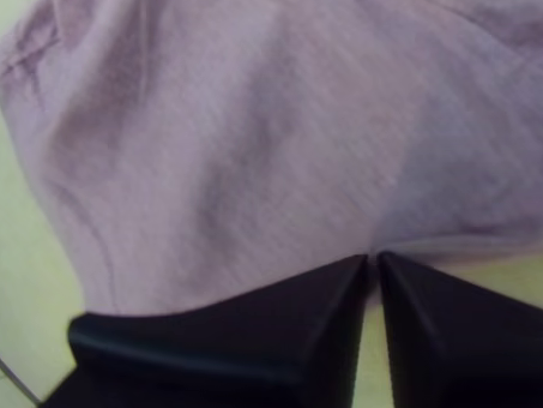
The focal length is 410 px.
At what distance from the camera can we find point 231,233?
125 mm

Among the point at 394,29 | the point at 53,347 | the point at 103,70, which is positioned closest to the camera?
the point at 394,29

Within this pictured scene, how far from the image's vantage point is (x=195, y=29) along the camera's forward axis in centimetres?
10.8

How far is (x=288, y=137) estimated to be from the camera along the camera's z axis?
0.110 metres

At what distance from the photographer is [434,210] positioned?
4.17 inches

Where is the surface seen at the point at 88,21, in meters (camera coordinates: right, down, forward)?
(-0.056, -0.049, 0.103)

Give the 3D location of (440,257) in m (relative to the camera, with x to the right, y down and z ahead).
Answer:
(0.047, 0.016, 0.109)

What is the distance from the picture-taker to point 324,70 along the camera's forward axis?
101 mm

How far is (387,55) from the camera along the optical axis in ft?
0.313

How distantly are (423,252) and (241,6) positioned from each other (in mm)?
85

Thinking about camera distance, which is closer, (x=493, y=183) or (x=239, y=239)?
(x=493, y=183)

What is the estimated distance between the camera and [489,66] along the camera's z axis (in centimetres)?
8.9

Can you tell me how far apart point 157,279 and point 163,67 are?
6.9cm

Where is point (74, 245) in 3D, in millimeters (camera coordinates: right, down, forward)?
(-78, 18, 149)

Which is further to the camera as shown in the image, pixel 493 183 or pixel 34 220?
pixel 34 220

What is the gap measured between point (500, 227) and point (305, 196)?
0.185ft

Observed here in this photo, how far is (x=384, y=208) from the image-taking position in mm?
110

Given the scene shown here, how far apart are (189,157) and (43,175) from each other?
0.220ft

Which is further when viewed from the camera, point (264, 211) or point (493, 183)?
point (264, 211)

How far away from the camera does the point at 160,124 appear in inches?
4.75

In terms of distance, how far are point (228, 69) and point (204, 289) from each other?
0.069m

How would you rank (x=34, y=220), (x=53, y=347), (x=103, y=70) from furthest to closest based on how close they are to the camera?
(x=53, y=347) > (x=34, y=220) > (x=103, y=70)
